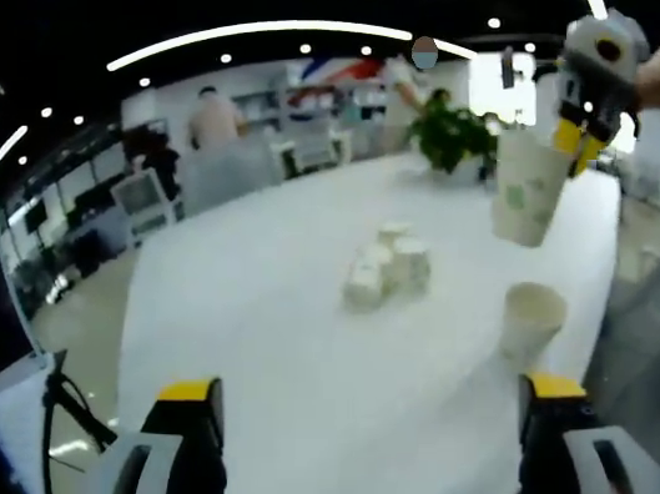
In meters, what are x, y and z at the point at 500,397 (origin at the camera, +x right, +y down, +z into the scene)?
(0.181, 0.162, 0.210)

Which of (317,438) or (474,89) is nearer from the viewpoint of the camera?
(317,438)

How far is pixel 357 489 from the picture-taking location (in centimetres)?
16.4

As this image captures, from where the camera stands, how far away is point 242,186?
110.2 centimetres

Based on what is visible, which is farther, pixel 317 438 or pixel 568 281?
pixel 568 281

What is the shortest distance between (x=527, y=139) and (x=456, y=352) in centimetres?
25.4

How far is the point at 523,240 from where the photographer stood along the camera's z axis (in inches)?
6.83

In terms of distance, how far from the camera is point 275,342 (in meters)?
0.353

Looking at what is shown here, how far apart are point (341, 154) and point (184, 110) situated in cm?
313.5

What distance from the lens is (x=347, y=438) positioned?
0.215 m

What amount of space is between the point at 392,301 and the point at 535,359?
0.750 ft

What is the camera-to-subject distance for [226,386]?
0.292 meters

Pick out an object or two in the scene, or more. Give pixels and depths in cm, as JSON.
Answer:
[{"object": "single upright paper cup", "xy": [532, 323], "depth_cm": 18.9}, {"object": "potted green plant", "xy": [457, 142], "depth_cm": 72.4}, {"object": "long white table", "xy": [276, 334], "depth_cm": 36.5}, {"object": "tabletop", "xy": [298, 373], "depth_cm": 29.9}]

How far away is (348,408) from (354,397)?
16 millimetres

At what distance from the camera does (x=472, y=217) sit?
0.608 metres

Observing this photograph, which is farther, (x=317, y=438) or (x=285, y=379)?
(x=285, y=379)

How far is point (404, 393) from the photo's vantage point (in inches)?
9.84

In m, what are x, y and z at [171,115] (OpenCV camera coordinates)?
(-2.826, -2.306, 3.618)
